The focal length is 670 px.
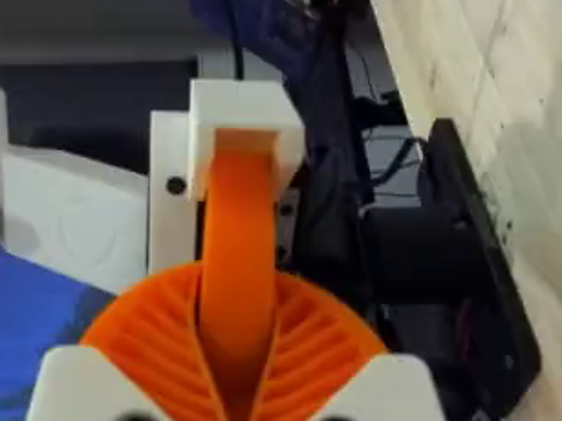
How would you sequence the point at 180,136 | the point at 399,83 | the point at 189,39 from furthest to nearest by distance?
1. the point at 189,39
2. the point at 399,83
3. the point at 180,136

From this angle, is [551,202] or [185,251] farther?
[551,202]

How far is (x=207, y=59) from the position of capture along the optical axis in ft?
12.771

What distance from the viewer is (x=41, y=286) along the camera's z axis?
108.69 inches

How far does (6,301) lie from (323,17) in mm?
2226

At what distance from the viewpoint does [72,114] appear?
3.555m

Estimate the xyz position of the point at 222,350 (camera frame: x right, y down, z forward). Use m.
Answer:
(-0.013, 0.031, 0.144)

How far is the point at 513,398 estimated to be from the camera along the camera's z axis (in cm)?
37.3

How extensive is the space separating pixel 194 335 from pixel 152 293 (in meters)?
0.017

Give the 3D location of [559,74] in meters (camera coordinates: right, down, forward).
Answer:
(0.132, -0.065, 0.340)

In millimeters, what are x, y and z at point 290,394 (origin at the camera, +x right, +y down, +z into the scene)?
(2, 35, 128)

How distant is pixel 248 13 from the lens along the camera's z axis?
0.979 metres

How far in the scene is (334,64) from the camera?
0.948 metres

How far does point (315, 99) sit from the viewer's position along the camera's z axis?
3.379 ft

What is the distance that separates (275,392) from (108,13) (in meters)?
3.935

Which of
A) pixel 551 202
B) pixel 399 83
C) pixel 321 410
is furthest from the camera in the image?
pixel 399 83

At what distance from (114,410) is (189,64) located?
3899mm

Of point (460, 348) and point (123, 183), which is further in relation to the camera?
point (460, 348)

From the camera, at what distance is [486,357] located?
1.324 feet

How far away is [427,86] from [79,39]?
11.829 feet

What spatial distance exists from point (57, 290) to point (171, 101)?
4.436ft

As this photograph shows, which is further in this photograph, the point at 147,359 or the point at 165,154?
the point at 165,154

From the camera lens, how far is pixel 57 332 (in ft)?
8.674
